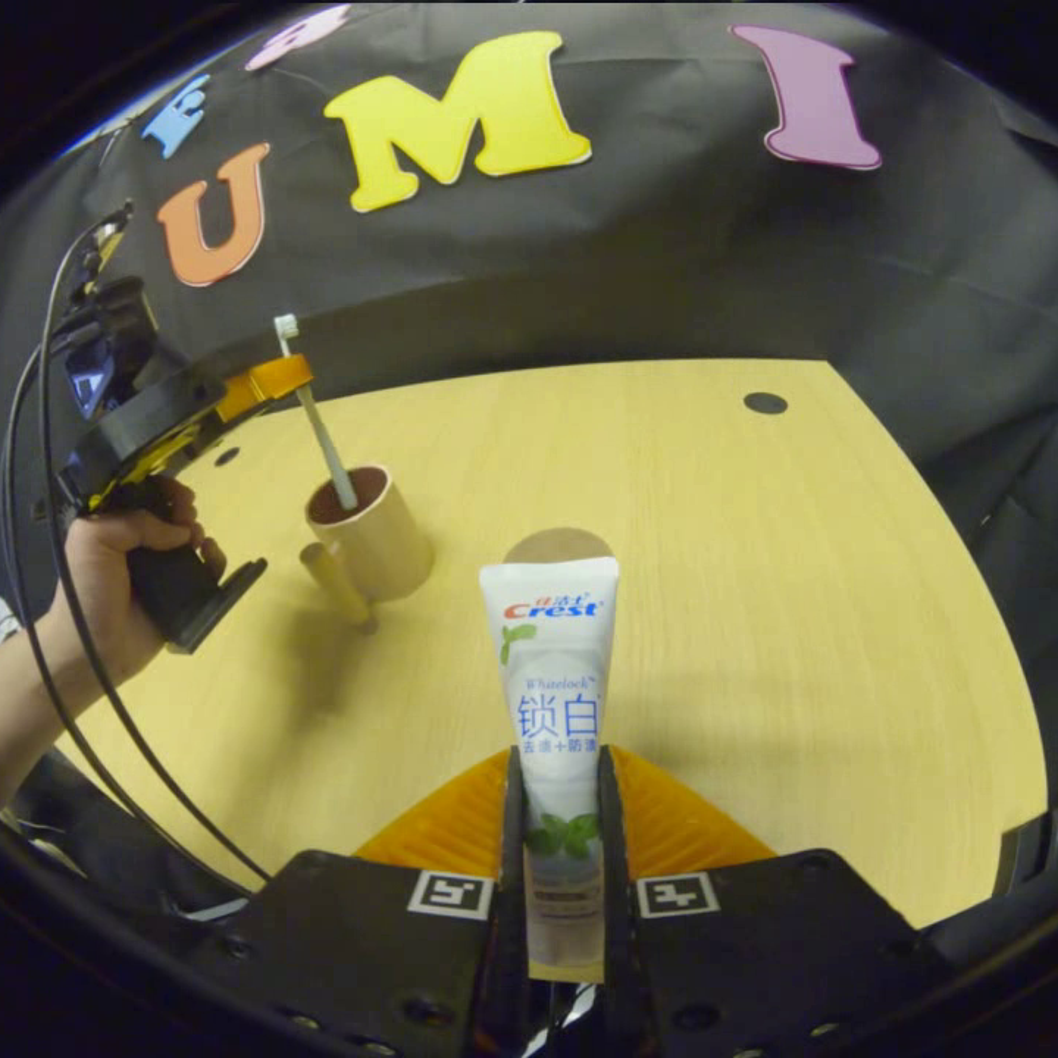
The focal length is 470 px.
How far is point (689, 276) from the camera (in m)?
0.52
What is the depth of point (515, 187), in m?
0.44
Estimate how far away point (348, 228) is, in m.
0.48
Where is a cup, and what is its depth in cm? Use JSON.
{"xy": [371, 532], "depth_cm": 29.6}
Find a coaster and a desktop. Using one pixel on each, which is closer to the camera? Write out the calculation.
Coaster: pixel (557, 545), depth: about 36.9 cm
Desktop: pixel (775, 617), depth: about 29.7 cm
Compare the depths: 29.7 < 36.9
Answer: desktop
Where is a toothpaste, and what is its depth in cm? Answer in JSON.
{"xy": [557, 706], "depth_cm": 13.0}
